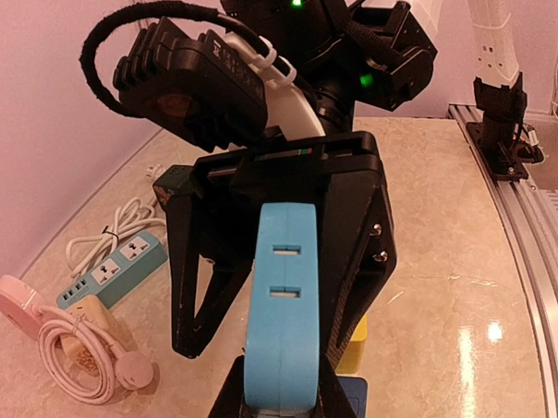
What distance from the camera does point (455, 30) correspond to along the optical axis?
0.575 meters

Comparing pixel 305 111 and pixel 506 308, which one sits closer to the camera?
pixel 305 111

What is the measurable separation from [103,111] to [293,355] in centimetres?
73.1

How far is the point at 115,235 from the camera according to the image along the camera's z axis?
0.427 m

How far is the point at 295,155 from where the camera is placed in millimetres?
145

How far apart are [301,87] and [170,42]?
69mm

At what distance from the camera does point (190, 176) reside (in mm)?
172

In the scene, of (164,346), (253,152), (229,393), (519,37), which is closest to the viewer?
(229,393)

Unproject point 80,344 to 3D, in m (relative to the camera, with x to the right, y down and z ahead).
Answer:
(-0.188, 0.130, 0.253)

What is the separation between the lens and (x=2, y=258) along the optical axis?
16.03 inches

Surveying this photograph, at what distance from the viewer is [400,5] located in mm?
194

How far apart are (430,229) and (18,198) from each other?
2.129ft

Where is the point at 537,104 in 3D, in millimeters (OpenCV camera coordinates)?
(634, -254, 597)

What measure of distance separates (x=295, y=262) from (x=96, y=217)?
552 mm

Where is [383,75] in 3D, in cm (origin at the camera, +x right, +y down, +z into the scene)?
(7.0, -8.9, 19.8)

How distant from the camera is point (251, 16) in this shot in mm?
165

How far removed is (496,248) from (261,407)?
0.381 m

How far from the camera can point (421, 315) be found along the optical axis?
0.959 ft

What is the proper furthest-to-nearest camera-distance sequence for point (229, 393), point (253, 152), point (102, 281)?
point (102, 281) > point (253, 152) > point (229, 393)

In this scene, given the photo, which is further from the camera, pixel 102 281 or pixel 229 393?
pixel 102 281

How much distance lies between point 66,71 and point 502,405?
820 mm

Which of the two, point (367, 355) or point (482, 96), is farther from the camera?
point (482, 96)

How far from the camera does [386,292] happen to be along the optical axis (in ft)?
1.055
